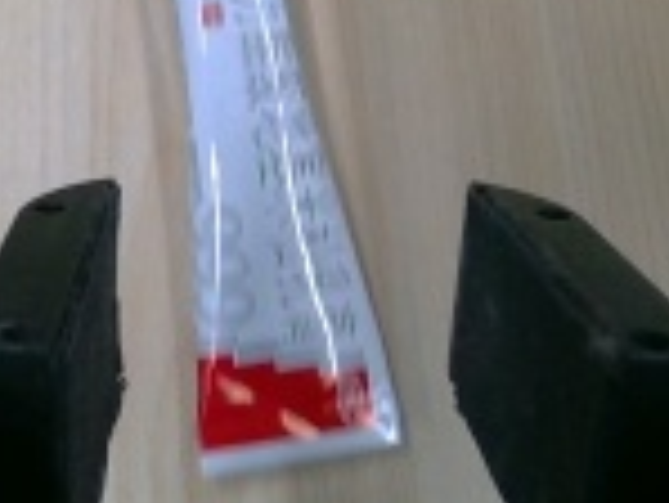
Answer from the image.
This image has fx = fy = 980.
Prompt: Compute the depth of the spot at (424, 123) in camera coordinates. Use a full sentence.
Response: The estimated depth of the spot at (424, 123) from the camera is 7.1 inches.

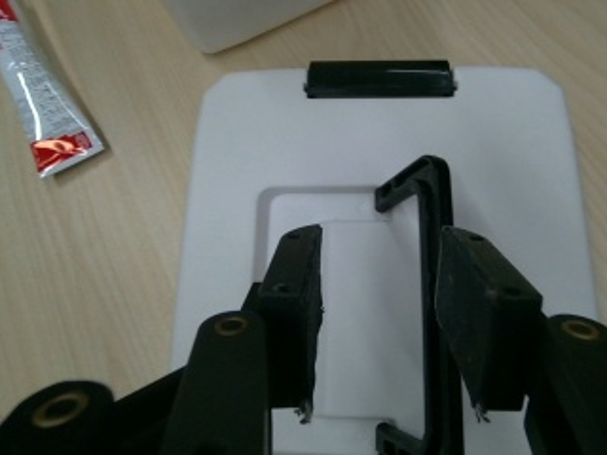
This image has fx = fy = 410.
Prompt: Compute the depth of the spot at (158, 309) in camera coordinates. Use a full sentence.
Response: The estimated depth of the spot at (158, 309) from the camera is 8.2 inches.

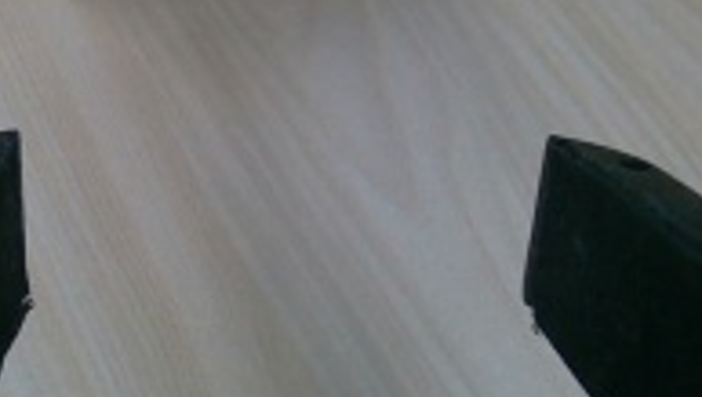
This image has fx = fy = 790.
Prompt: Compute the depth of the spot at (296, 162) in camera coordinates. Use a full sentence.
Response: The estimated depth of the spot at (296, 162) from the camera is 9.3 inches.

